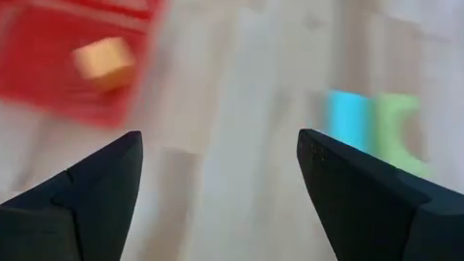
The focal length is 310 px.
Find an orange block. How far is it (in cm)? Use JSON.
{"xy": [103, 58], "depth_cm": 24.0}
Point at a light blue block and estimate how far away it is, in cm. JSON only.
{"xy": [348, 104], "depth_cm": 24.9}
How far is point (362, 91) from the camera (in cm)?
27.2
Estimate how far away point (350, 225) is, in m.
0.077
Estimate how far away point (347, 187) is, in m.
0.078
